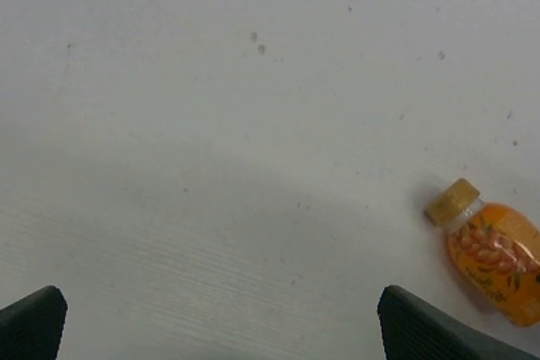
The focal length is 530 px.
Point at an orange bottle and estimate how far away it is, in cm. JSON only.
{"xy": [496, 246], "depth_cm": 39.0}
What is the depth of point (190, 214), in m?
0.364
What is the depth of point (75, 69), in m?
0.352
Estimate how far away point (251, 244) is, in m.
0.376
